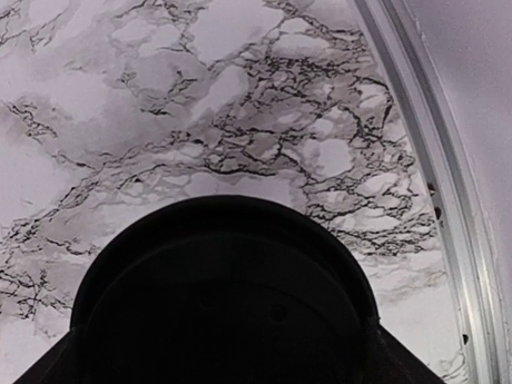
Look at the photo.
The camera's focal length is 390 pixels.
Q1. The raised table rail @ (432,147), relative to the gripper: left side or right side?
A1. Right.

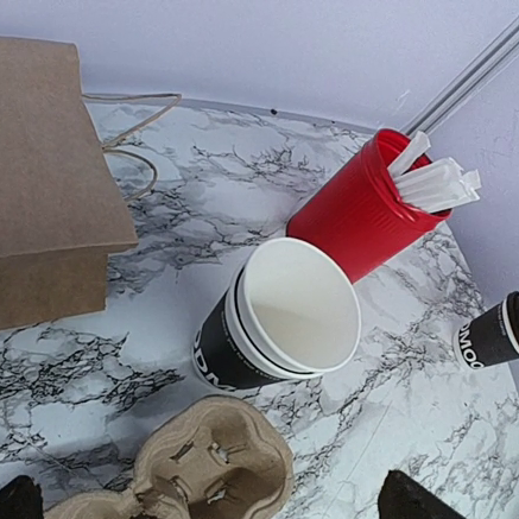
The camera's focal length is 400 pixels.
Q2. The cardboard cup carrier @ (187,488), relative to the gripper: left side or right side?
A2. Left.

